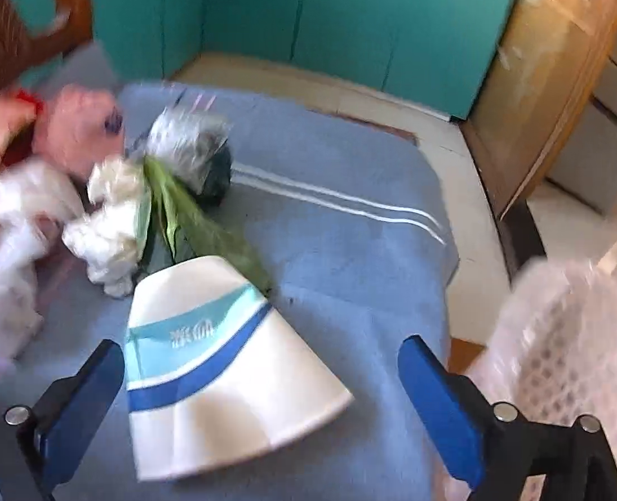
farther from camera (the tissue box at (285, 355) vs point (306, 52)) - Not visible.
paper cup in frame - Yes.
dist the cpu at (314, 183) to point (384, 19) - No cpu in view.
